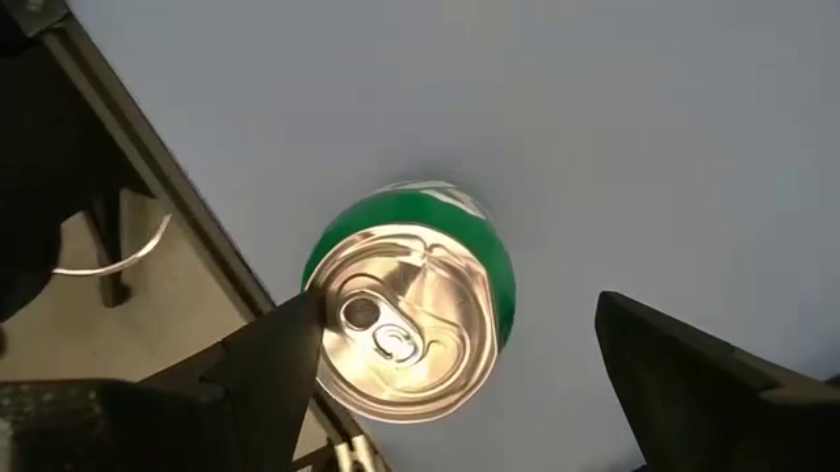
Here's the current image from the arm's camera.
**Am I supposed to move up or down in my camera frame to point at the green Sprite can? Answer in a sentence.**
In the camera picture, the jaws need to travel toward the green Sprite can by going up.

